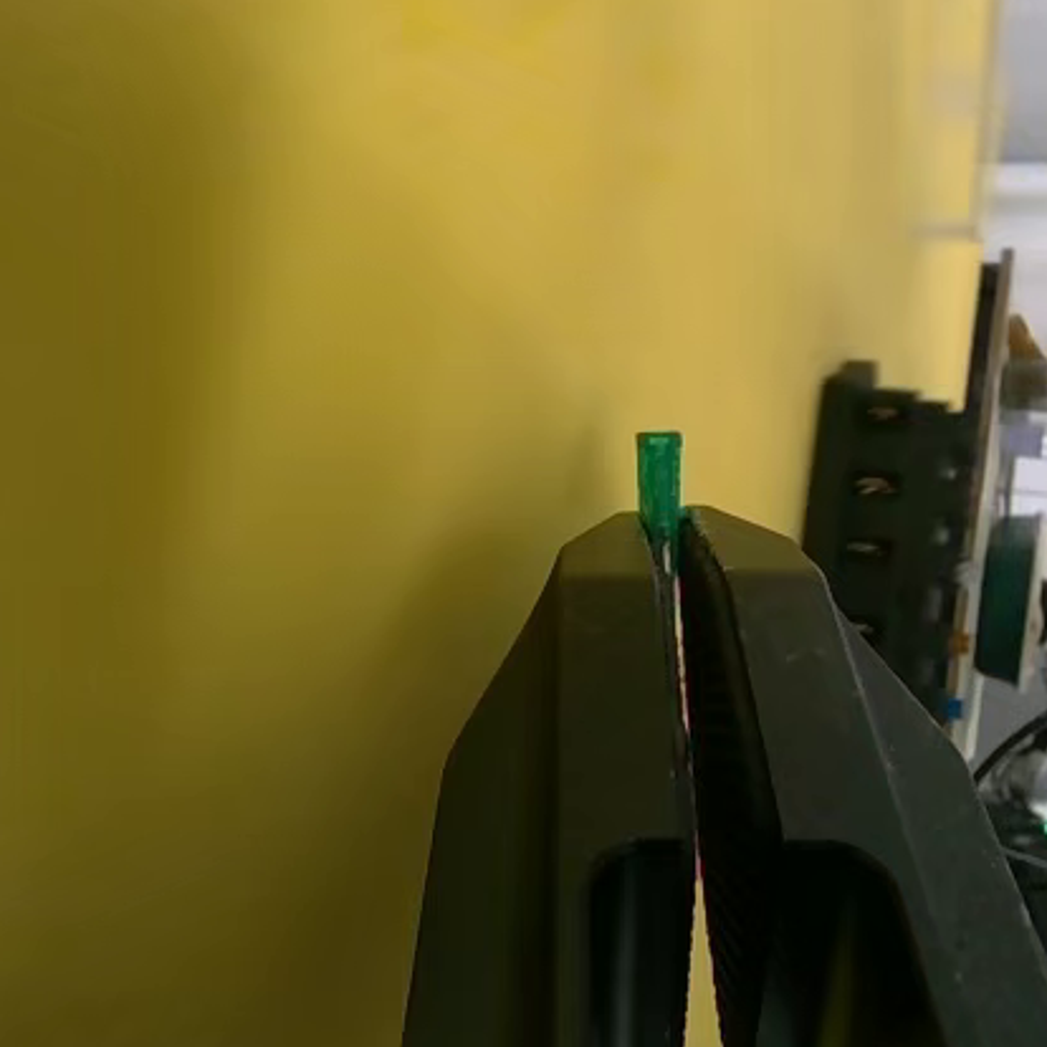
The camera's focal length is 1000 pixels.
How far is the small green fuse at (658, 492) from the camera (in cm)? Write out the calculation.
Real span ≈ 1.1 cm
Edges: (658, 431), (658, 550)
Span in pixels = 550 - 431 = 119 px
Distance from the camera = focal length × real span / span in pixels = 1000 × 1.1 / 119 = 9.2 cm
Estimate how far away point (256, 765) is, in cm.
7.3
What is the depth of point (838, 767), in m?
0.06
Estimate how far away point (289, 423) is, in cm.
7.4
